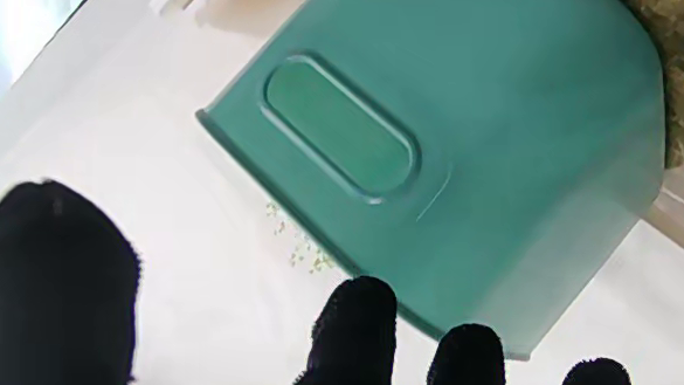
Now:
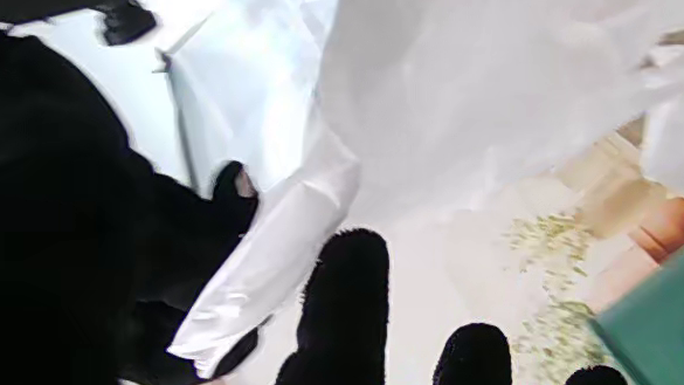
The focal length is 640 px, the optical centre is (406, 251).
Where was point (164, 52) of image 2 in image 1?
out of view
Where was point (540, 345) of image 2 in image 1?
hidden
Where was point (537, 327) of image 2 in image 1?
hidden
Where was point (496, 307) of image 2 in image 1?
hidden
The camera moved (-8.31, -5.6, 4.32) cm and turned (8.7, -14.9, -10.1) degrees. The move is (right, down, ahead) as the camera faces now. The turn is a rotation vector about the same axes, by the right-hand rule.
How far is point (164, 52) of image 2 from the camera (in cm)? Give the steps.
Match in image 1: out of view, so can't triangulate
Depth by eye ≈ 252.1 cm
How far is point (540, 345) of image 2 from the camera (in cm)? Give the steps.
Match in image 1: hidden, so can't triangulate
Depth by eye ≈ 72.8 cm
